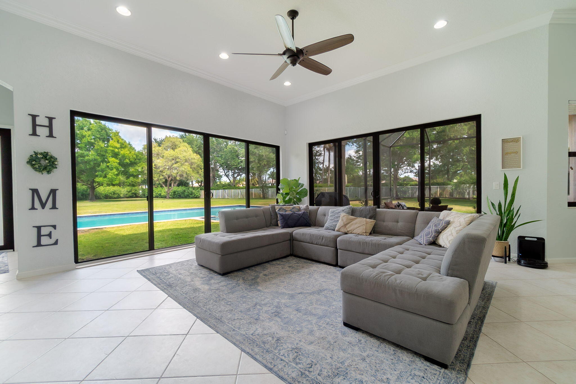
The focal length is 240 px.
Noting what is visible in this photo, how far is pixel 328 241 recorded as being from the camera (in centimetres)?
352

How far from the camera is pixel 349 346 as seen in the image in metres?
1.68

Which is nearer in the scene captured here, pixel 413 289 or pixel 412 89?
pixel 413 289

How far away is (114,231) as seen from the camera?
4.26 metres

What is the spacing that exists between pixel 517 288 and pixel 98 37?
6332 mm

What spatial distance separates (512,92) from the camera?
138 inches

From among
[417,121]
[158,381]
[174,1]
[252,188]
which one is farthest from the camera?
[252,188]

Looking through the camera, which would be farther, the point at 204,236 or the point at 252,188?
the point at 252,188

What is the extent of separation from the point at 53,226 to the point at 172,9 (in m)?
3.27

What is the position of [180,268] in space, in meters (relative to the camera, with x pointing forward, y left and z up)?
(3.41, 1.55, -1.09)

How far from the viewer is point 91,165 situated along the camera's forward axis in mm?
3688

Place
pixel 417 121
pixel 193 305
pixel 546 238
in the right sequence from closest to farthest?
pixel 193 305 → pixel 546 238 → pixel 417 121

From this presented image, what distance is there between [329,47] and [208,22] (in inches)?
67.0

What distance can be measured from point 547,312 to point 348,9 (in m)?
3.82

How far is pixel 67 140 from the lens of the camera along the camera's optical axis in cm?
335

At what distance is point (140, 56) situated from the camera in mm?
3945

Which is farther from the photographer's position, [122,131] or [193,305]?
[122,131]

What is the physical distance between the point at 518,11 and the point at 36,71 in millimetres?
6378

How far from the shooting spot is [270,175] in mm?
6352

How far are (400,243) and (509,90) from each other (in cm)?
288

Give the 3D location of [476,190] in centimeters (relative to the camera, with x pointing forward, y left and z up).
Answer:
(392, -310, 2)

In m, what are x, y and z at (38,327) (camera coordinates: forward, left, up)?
(1.96, 2.05, -1.12)

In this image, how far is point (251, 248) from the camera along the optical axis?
11.0ft
